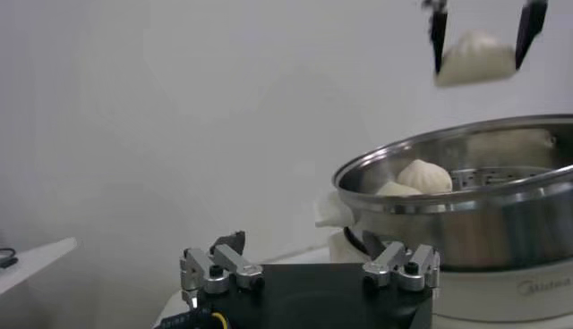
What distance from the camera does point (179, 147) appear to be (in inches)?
25.11

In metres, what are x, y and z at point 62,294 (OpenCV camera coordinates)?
(-0.533, 0.299, 0.683)

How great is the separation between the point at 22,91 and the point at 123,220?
0.33 meters

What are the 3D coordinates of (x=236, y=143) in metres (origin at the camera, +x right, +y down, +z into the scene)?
(-0.115, -0.052, 0.644)

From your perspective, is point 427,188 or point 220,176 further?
point 220,176

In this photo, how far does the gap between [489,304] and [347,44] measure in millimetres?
528

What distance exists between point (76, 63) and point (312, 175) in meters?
0.54

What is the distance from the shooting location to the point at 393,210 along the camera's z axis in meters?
0.27

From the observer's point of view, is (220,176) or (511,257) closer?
(511,257)

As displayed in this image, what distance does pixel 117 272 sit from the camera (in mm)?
681

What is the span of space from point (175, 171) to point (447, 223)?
55.6 centimetres

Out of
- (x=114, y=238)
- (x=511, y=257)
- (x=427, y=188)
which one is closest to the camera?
(x=511, y=257)

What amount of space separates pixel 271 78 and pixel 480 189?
0.48m

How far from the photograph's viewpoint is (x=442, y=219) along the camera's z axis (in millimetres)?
245

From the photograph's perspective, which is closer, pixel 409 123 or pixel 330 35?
pixel 330 35

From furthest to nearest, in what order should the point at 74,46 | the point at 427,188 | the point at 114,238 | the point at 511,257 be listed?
the point at 114,238 → the point at 74,46 → the point at 427,188 → the point at 511,257

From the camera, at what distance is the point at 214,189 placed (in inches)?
25.95

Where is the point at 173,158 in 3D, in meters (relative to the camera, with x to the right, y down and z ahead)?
(-0.254, -0.019, 0.641)

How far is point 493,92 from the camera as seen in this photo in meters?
0.66

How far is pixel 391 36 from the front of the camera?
621 millimetres

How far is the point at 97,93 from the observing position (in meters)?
0.61

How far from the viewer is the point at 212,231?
0.68 meters

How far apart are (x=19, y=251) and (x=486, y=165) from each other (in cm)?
95.1
